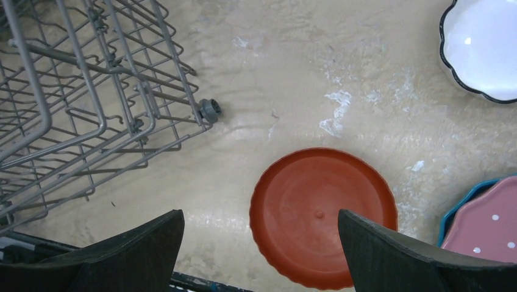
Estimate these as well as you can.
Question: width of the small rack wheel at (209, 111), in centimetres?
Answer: 3.2 cm.

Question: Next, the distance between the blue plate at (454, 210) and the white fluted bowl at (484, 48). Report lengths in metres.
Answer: 0.181 m.

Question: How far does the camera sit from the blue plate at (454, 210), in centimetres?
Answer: 28.3 cm.

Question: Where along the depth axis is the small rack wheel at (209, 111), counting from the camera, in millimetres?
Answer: 347 mm.

